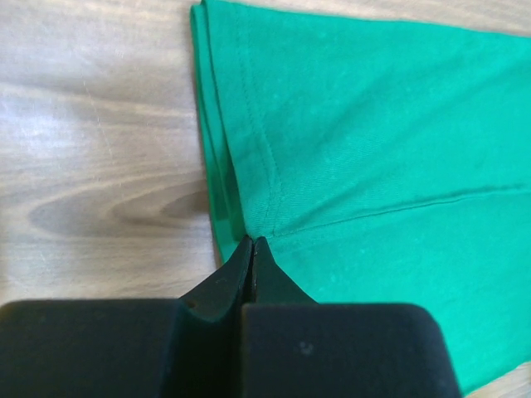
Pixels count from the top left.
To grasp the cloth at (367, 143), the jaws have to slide right.
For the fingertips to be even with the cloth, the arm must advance 3 inches.
